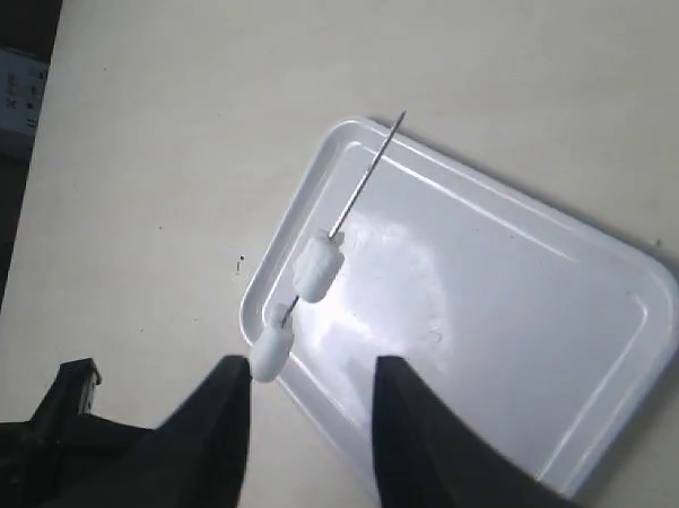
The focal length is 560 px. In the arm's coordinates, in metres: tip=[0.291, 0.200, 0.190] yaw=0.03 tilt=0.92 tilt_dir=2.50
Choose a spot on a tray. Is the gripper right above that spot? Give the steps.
Tray: pixel (537, 322)
Spot straight below the gripper: (617, 370)
Error right in the image ~ -0.036 m
Error up in the image ~ 0.022 m
Image right, in the arm's axes = (cos(yaw), sin(yaw)) = (cos(0.03), sin(0.03)) = (1.000, 0.030)
Image up, in the arm's axes = (-sin(yaw), cos(yaw)) = (-0.030, 1.000)
Move = error right * image right + error up * image up = -0.036 * (1.000, 0.030) + 0.022 * (-0.030, 1.000) = (-0.037, 0.021) m
Goal = tip + move = (0.291, 0.200) + (-0.037, 0.021) = (0.254, 0.221) m
Length of the move = sqrt((-0.037)**2 + 0.021**2) = 0.043 m
Lined up (within 0.02 m)? 0.043 >= 0.02, so no
